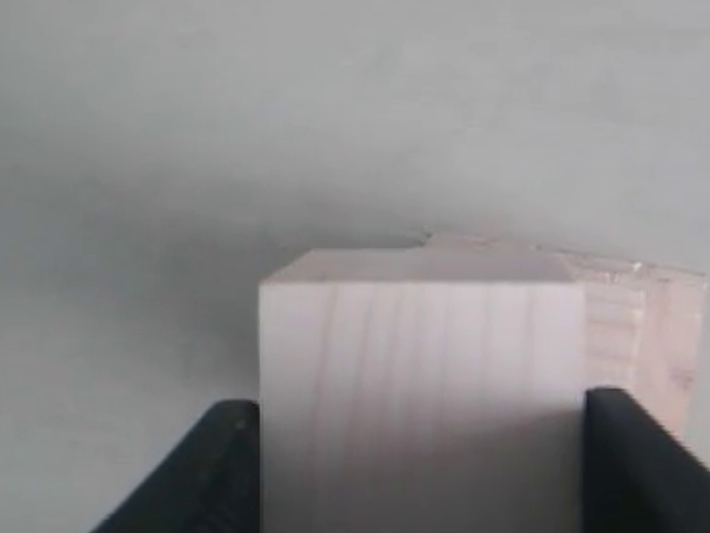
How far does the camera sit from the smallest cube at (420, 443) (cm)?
11.3

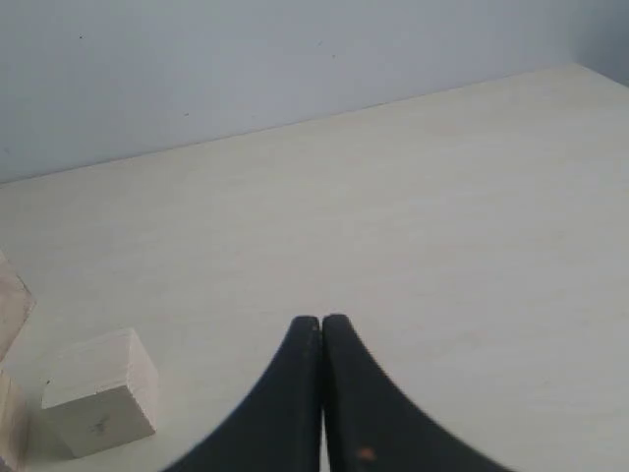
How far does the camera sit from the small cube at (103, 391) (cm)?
27.9

